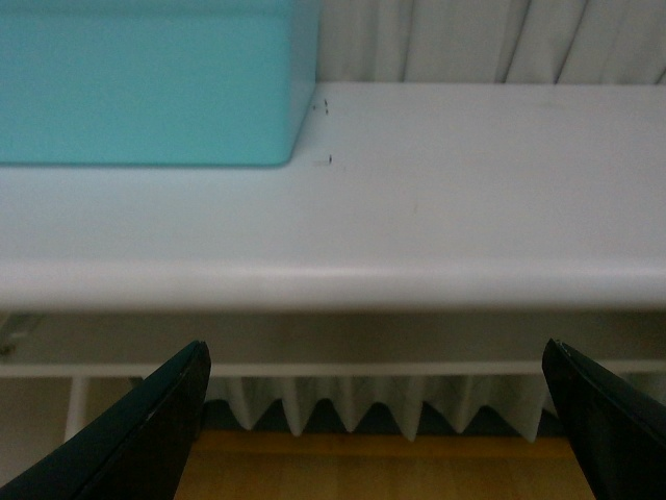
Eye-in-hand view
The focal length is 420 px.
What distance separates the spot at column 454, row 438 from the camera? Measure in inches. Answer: 34.3 in
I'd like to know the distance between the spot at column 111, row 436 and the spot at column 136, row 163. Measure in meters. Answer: 0.286 m
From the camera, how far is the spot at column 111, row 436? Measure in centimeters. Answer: 6.8 cm
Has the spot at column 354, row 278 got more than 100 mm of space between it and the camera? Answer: yes
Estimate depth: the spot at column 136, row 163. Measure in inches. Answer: 12.2 in
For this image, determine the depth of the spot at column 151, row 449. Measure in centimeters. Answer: 7.4 cm
